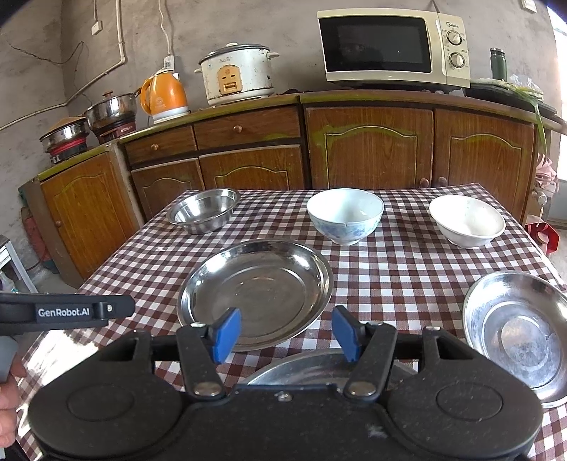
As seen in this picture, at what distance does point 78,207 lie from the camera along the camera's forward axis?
882mm

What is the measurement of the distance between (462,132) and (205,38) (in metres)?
1.243

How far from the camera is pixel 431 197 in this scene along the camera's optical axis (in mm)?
548

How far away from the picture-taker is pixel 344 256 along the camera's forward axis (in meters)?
0.413

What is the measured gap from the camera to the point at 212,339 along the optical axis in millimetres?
90

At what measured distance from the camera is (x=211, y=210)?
58.3cm

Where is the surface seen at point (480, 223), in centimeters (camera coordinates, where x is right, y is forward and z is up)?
(36.8, 39.4, 4.6)

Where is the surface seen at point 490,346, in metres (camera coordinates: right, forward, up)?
(0.237, 0.218, -0.113)

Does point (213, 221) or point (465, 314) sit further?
point (213, 221)

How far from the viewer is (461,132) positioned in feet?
1.851

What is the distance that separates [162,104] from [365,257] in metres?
0.984

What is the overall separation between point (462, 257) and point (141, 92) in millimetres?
1279

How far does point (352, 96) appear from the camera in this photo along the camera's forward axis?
2.005 ft

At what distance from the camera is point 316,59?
3.109 ft

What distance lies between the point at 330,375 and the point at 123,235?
114.8 centimetres

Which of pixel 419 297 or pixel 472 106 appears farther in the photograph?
pixel 472 106

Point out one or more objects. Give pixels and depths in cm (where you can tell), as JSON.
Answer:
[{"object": "steel bowl", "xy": [202, 209], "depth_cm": 58.4}, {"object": "blue-patterned bowl", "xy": [344, 214], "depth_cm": 47.1}, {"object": "microwave", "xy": [393, 48], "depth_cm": 55.2}, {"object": "white bowl", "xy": [467, 220], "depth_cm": 41.8}, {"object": "shallow steel dish", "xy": [517, 329]}]
